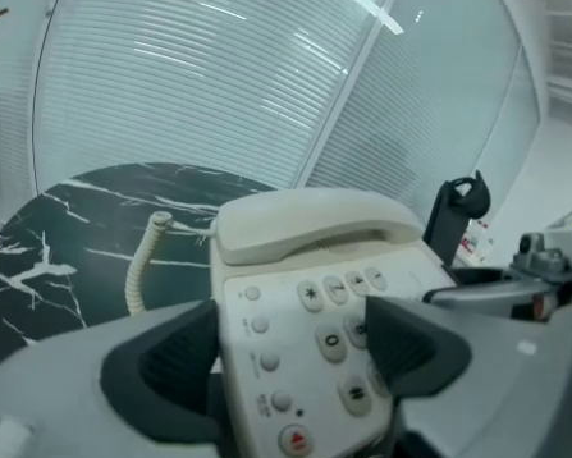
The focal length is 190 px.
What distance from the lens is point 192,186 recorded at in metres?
0.44

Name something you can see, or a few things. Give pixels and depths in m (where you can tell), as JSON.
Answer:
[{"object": "coiled cord", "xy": [138, 266]}, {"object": "phone", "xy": [303, 303], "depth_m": 0.104}, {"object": "red button", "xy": [294, 443]}, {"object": "counter", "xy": [60, 255]}, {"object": "handset", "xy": [309, 223]}]

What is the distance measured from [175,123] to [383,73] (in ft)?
2.41

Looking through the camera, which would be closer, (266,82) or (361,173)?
(266,82)

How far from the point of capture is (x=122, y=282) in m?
0.20

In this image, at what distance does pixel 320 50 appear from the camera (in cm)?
45.9

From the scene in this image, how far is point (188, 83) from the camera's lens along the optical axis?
1.425 feet

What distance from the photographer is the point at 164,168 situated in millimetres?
442

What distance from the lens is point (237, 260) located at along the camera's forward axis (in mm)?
107

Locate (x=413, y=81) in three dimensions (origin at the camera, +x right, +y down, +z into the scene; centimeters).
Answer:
(51.3, -56.7, 55.2)

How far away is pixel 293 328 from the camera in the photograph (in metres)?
0.10

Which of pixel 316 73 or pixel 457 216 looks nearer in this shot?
pixel 316 73

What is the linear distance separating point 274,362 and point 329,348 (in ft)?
0.09

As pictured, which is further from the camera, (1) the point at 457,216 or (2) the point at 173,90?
(1) the point at 457,216

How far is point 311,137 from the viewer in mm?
625

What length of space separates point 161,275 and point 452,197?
34.33 inches

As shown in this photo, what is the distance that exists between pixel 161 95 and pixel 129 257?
1.647ft

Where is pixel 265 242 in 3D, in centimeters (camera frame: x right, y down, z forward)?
(-1.1, 0.7, 10.6)
